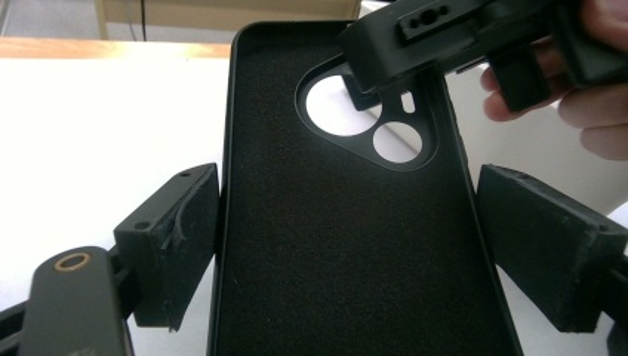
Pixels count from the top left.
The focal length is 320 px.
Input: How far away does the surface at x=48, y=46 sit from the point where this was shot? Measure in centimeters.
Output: About 34.6 centimeters.
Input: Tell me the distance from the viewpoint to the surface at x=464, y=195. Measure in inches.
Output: Its depth is about 3.6 inches.
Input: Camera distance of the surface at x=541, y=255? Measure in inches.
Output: About 2.7 inches.
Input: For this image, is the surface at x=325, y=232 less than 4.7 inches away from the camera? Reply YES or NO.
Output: YES.
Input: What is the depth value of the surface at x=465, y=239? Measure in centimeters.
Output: The camera is 8.8 centimeters from the surface at x=465, y=239.
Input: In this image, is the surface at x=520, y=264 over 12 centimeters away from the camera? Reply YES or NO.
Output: NO.
